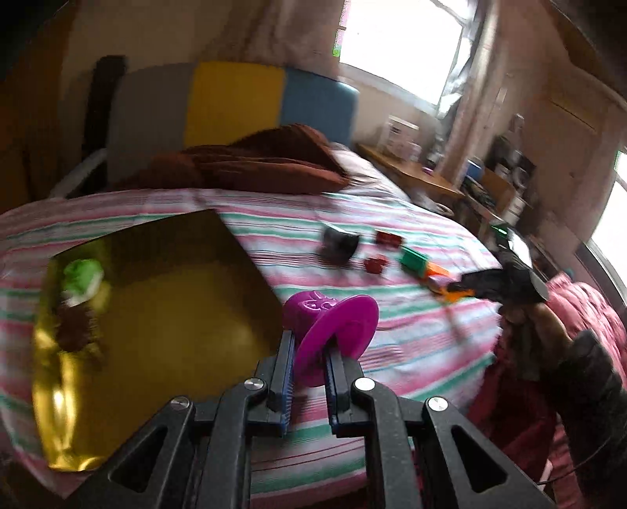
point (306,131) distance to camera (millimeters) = 619
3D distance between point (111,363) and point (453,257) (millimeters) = 701
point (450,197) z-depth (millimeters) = 1205
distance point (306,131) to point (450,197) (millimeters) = 1032
